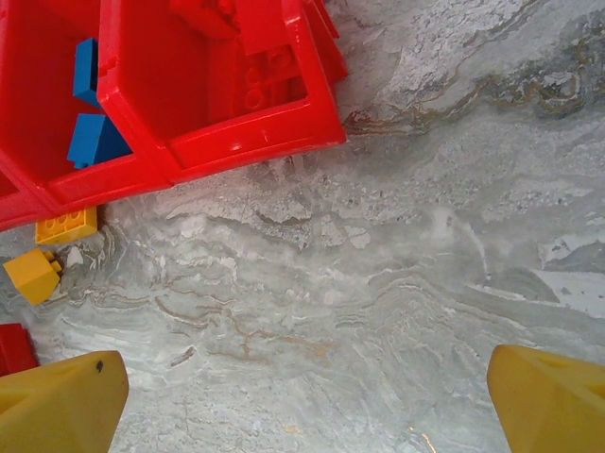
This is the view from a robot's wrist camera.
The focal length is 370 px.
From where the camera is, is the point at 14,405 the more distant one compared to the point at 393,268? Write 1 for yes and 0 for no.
0

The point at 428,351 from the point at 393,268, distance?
0.046 metres.

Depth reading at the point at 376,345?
0.201 metres.

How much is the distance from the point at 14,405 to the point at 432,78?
0.225 metres.

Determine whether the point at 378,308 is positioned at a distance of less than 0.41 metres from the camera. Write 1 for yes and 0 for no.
1

